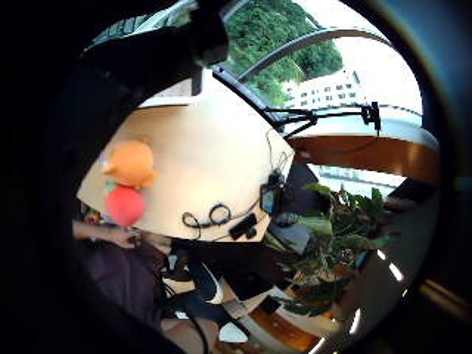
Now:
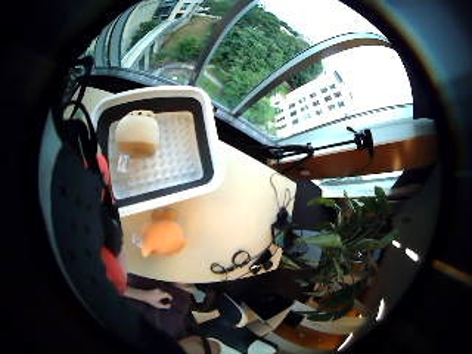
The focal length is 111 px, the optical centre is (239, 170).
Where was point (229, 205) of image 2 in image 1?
[215, 147]
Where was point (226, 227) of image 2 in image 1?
[207, 172]
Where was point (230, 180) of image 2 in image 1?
[221, 121]
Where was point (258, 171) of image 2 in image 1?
[255, 122]
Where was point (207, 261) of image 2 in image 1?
[179, 209]
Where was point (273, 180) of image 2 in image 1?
[269, 137]
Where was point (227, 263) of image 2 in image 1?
[203, 217]
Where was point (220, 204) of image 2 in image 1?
[205, 143]
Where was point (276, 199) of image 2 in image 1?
[270, 159]
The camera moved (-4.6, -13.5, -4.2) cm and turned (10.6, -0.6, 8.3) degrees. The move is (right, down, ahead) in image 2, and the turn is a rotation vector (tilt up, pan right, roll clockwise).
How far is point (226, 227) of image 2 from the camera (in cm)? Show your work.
Match in image 1: (207, 172)
Lens distortion: too large to triangulate
Depth ~ 41.0 cm
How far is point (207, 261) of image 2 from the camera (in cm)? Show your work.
Match in image 1: (179, 209)
Lens distortion: too large to triangulate
Depth ~ 34.5 cm
